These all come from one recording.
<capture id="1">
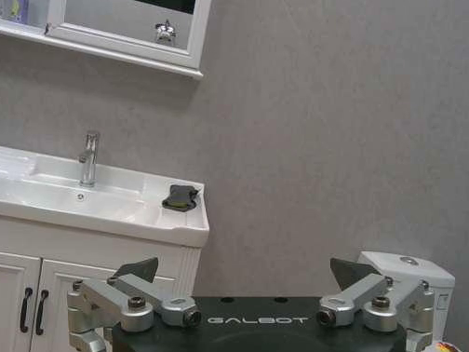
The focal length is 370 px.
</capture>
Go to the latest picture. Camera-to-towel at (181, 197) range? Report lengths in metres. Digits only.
1.19
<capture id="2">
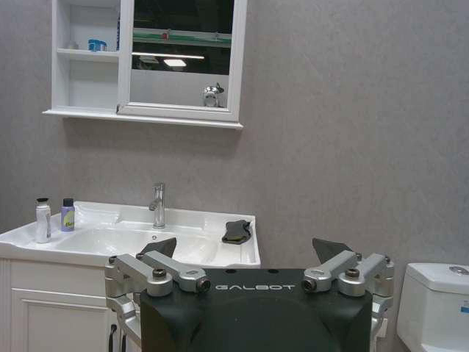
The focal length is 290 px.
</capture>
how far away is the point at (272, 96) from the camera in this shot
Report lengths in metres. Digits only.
1.18
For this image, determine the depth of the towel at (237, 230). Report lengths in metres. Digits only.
1.10
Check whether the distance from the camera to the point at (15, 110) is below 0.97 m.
nope
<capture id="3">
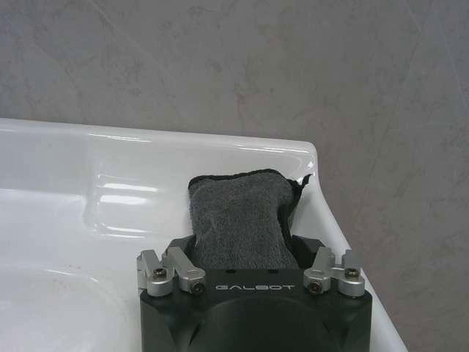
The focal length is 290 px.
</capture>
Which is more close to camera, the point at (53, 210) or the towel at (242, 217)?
towel at (242, 217)
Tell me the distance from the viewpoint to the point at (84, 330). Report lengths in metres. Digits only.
0.19
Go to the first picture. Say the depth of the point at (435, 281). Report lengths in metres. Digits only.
1.26
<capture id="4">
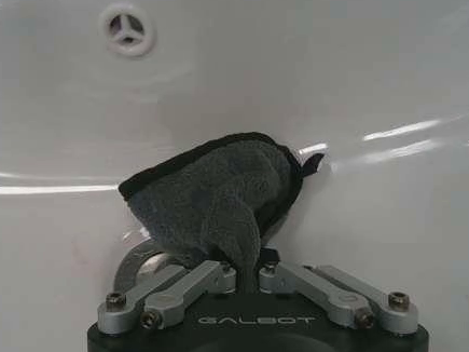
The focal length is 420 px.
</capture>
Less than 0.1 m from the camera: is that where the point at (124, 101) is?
nope
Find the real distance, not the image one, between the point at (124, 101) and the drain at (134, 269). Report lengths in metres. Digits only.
0.09
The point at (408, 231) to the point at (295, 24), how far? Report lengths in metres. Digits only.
0.11
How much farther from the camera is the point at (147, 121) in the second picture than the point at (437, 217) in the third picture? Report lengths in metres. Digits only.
0.75
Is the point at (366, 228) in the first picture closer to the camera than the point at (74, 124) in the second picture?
nope
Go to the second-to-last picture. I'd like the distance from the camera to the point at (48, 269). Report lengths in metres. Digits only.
0.22
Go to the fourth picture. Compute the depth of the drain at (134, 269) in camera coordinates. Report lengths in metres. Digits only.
0.24
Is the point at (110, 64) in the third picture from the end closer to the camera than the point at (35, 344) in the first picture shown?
nope
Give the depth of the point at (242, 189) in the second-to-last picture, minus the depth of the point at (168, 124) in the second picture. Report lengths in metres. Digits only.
-0.99
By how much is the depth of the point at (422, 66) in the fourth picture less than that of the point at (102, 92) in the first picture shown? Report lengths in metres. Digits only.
1.05
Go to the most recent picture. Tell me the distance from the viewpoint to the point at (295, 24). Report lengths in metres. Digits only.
0.20
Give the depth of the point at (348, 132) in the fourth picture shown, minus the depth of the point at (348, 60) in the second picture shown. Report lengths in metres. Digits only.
-0.93
